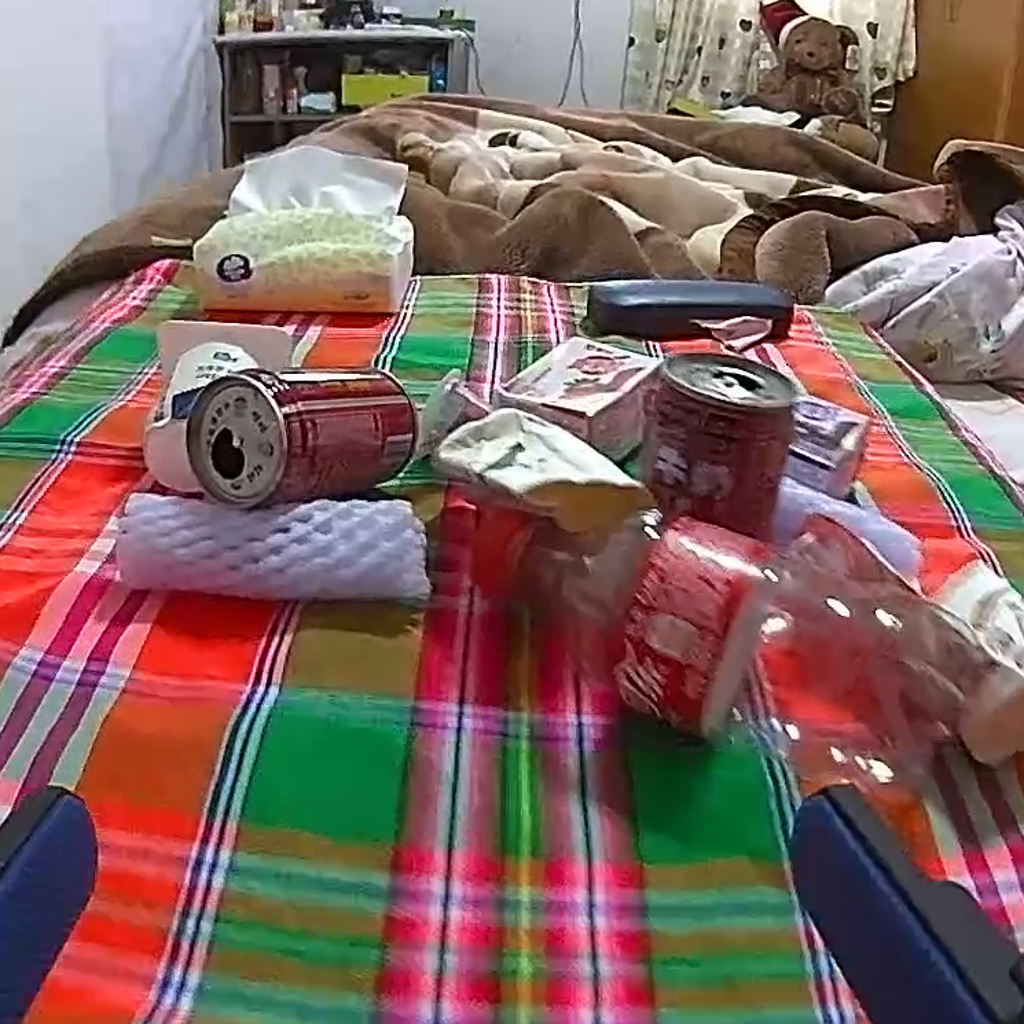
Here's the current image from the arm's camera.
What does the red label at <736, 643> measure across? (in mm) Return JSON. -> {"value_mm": 38}
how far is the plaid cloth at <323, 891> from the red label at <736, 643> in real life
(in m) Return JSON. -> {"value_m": 0.13}
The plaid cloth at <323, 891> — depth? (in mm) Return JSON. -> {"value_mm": 197}
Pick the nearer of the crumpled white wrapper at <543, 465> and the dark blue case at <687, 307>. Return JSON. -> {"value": "crumpled white wrapper"}
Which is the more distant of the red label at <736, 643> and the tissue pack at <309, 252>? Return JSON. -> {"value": "tissue pack"}
